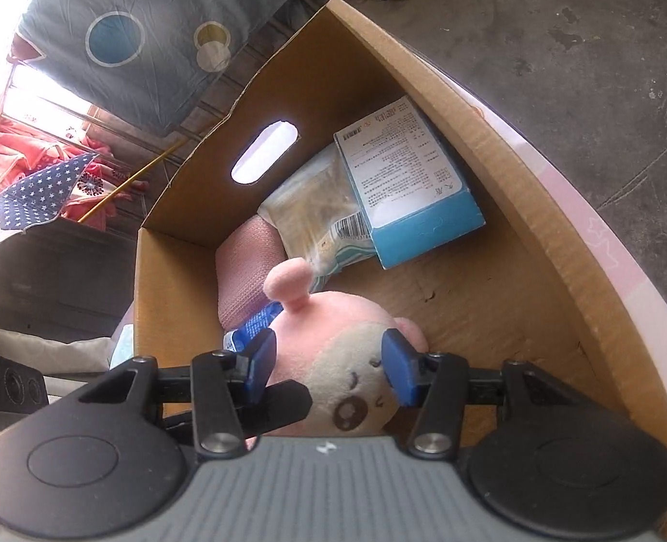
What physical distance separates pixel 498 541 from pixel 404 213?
19.3 centimetres

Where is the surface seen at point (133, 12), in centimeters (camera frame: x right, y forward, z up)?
(-64.0, 80.3, 82.7)

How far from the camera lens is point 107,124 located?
1411 millimetres

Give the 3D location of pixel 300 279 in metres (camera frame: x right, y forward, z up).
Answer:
(-0.014, 0.147, -0.003)

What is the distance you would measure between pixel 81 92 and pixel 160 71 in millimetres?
299

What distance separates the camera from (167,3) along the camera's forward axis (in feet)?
2.742

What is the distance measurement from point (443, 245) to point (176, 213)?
0.243 meters

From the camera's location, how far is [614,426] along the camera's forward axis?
0.053 meters

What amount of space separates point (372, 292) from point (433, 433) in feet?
0.641

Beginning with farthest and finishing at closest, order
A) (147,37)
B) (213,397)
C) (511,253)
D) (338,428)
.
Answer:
1. (147,37)
2. (511,253)
3. (338,428)
4. (213,397)

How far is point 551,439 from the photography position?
0.054m

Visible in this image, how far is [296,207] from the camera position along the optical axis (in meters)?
0.293

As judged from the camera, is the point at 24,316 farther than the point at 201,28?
No

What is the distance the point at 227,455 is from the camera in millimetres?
56

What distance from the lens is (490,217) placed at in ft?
0.690

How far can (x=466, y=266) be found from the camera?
0.212 metres

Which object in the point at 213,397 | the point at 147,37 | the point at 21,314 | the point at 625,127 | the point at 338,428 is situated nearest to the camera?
the point at 213,397

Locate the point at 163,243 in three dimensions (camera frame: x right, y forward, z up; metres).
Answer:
(-0.170, 0.332, 0.026)

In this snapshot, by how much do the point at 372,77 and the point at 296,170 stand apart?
0.111 meters

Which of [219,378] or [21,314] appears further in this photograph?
[21,314]

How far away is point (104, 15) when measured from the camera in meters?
0.761

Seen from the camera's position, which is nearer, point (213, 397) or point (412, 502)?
point (412, 502)

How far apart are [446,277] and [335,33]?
20.1 centimetres
